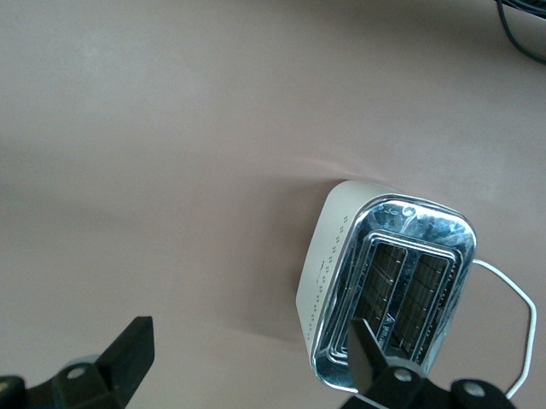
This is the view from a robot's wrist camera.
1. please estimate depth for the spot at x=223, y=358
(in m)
0.58 meters or so.
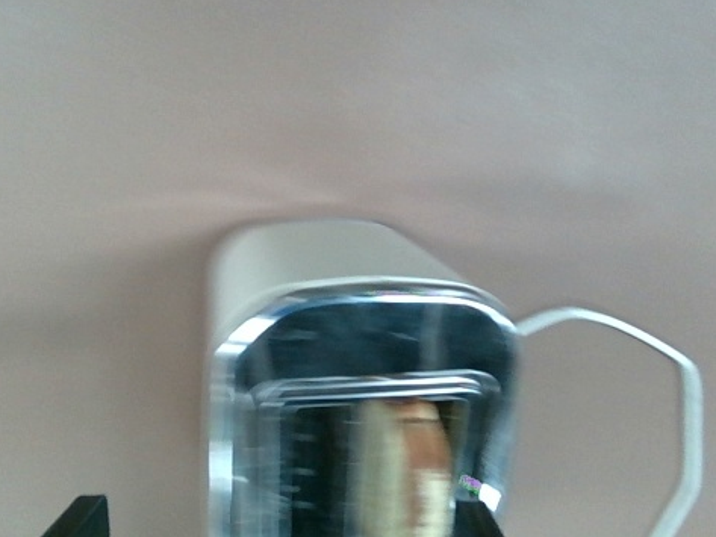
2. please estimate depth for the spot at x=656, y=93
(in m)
0.48 meters or so.
